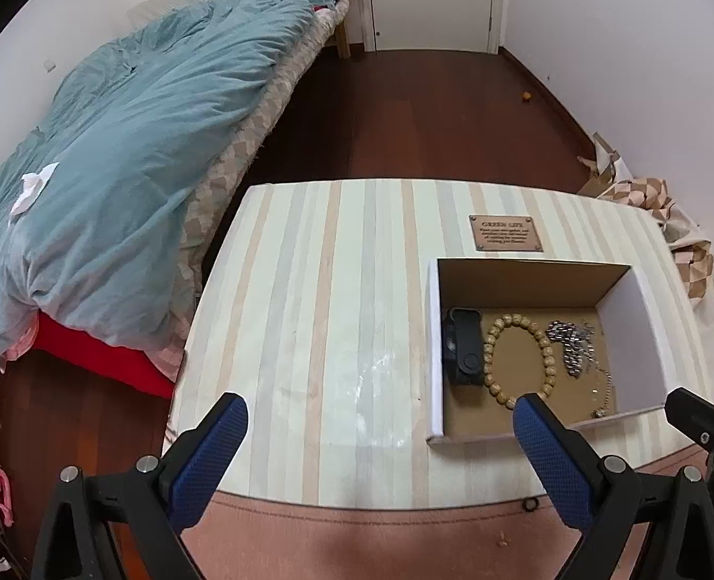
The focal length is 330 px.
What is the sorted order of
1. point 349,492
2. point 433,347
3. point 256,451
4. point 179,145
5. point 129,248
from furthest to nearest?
point 179,145, point 129,248, point 256,451, point 349,492, point 433,347

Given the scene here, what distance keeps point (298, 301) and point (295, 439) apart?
125 millimetres

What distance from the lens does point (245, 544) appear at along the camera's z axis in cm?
18.8

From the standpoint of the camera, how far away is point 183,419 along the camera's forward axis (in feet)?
0.814

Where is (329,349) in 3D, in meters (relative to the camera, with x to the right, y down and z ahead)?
(-0.023, 0.050, 0.270)

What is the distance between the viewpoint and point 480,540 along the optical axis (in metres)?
0.173

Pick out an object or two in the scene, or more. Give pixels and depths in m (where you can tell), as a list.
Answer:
- blue duvet (112, 154)
- silver chain (572, 346)
- wooden bead bracelet (517, 358)
- black fitness band (463, 346)
- open cardboard box (635, 306): 0.189 m

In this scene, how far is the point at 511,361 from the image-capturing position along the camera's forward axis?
9.49 inches

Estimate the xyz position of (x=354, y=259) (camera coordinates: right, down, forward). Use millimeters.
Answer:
(-2, -30, 315)

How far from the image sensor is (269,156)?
3.933 feet

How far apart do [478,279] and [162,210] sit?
0.327 metres

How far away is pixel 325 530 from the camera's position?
0.193m

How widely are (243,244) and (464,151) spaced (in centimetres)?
102.1

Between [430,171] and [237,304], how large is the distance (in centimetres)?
92.2

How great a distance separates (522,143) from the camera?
43.16 inches

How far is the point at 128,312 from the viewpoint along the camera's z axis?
0.278 metres

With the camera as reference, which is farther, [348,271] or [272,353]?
[348,271]

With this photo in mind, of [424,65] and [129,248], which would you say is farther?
[424,65]
